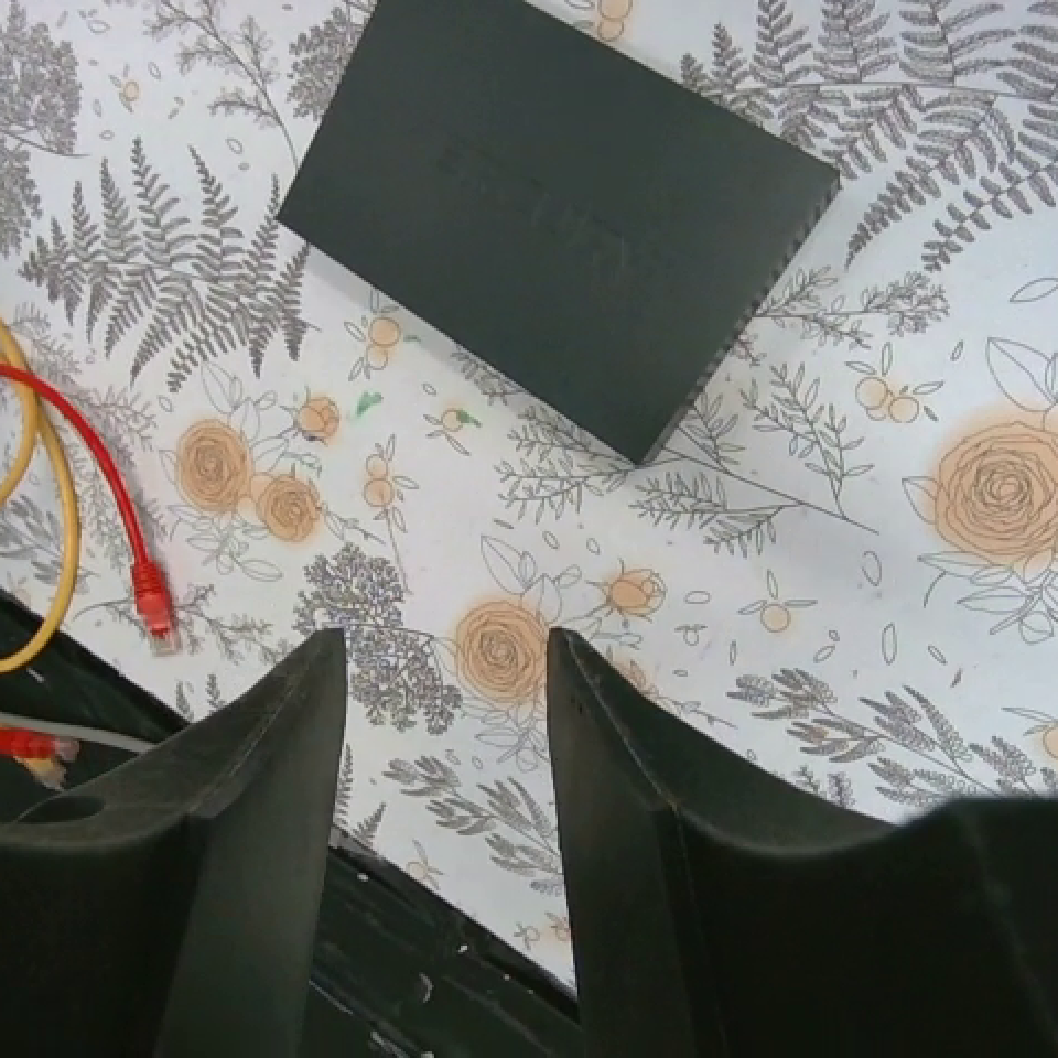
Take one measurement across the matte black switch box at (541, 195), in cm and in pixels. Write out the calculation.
Physical size ≈ 9.7 cm
Edges: (449, 333), (632, 60)
Apparent size = √((632 - 449)² + (333 - 60)²) = 329 px
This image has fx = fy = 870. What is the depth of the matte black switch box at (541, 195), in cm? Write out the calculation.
Depth = focal length × physical size / apparent size = 870 × 9.7 / 329 = 25.7 cm
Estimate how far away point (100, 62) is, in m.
0.360
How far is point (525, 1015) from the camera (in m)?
0.343
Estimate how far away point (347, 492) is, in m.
0.341
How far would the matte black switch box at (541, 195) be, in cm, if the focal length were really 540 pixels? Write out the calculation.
Depth = focal length × physical size / apparent size = 540 × 9.7 / 329 = 15.9 cm
